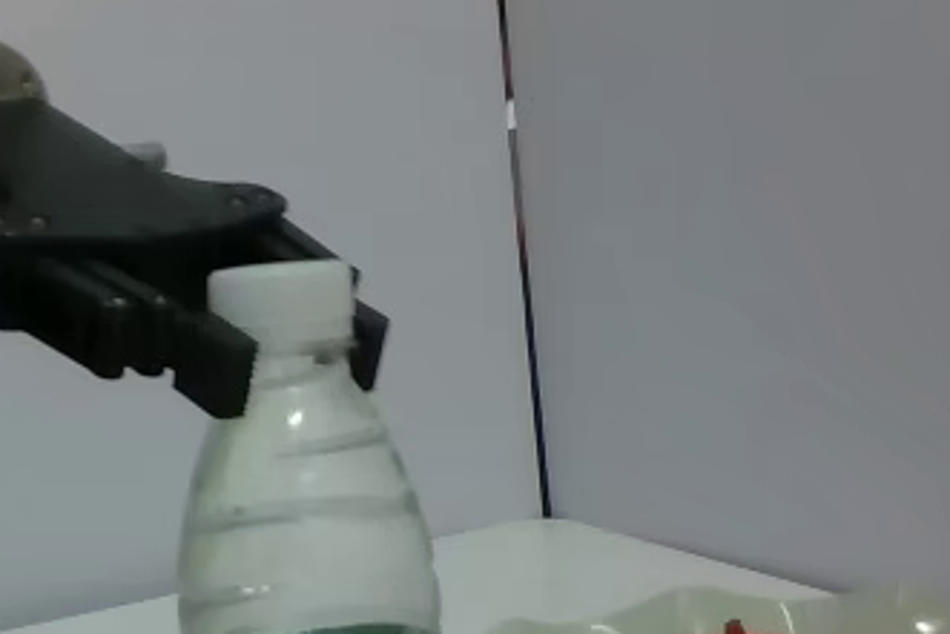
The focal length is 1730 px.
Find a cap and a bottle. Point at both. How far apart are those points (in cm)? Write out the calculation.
Cap: at (282, 302), depth ≈ 39.4 cm
Bottle: at (308, 589), depth ≈ 38.7 cm
Gap across the image ≈ 6.5 cm
Depth gap = 39.4 - 38.7 = 0.7 cm
Straight-line distance = √(gap across the image² + depth gap²) = √(6.5² + 0.7²) = 6.5 cm
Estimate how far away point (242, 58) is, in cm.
93.1
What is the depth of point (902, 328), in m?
0.741
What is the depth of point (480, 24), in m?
0.968
